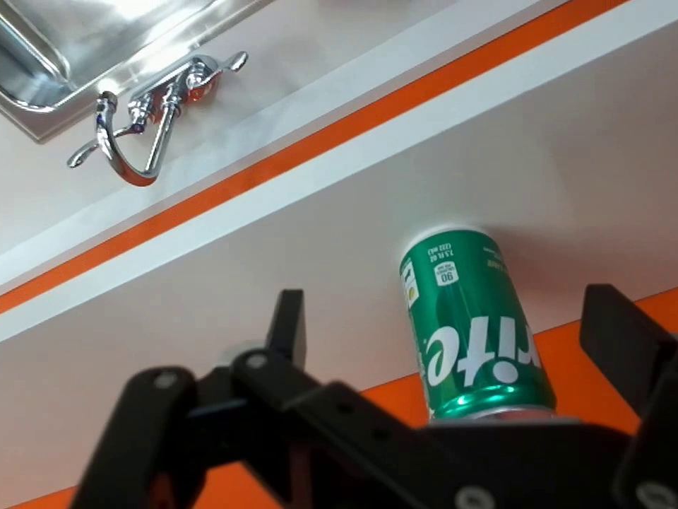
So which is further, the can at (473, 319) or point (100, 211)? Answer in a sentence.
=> In this photo, of the can at (473, 319) and point (100, 211), the more distant one is point (100, 211).
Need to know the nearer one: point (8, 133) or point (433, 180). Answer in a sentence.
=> Of point (8, 133) and point (433, 180), the one in front from the camera's view is point (433, 180).
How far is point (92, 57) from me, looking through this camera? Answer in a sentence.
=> The distance from the camera to point (92, 57) is 79.0 cm.
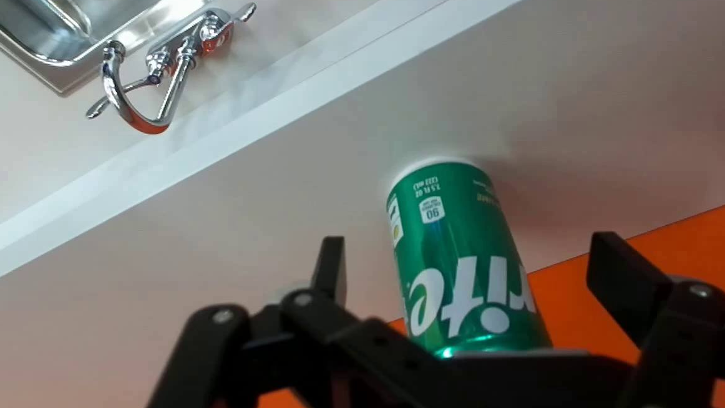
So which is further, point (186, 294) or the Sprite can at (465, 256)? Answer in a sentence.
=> In this photo, of point (186, 294) and the Sprite can at (465, 256), the more distant one is point (186, 294).
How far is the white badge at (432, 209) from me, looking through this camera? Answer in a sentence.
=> The distance from the camera to the white badge at (432, 209) is 19.8 cm.
